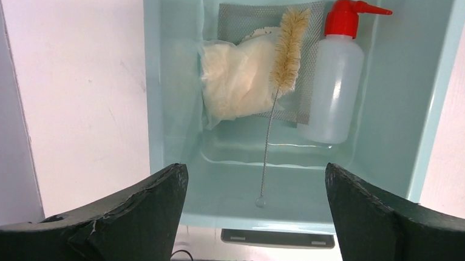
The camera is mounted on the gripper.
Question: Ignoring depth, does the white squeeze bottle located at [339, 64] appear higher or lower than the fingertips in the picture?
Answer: Higher.

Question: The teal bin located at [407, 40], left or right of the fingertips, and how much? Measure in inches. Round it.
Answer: right: 5

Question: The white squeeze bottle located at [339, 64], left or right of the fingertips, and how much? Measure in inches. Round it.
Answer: right: 3

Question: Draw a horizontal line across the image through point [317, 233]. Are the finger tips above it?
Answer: Yes.

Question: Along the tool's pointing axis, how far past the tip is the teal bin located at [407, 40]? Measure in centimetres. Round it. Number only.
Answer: 12

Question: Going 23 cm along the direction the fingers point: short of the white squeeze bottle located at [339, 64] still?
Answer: No.

